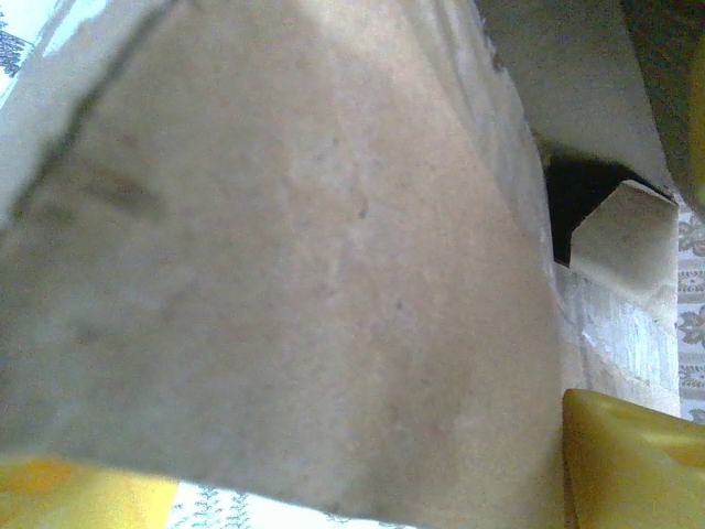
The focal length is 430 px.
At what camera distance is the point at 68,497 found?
6.1cm

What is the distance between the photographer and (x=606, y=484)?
0.237 feet

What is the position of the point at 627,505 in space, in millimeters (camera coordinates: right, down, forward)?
(43, 38, 67)

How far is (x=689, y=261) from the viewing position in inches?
25.51

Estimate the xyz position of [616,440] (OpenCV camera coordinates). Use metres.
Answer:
(0.043, 0.029, 0.070)

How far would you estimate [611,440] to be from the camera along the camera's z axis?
0.233 ft

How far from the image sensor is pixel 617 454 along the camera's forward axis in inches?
2.71

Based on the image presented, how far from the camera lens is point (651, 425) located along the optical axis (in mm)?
74

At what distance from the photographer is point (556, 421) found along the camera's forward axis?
8.7 cm

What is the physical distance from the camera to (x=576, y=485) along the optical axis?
0.082m

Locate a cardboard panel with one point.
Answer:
(286,252)
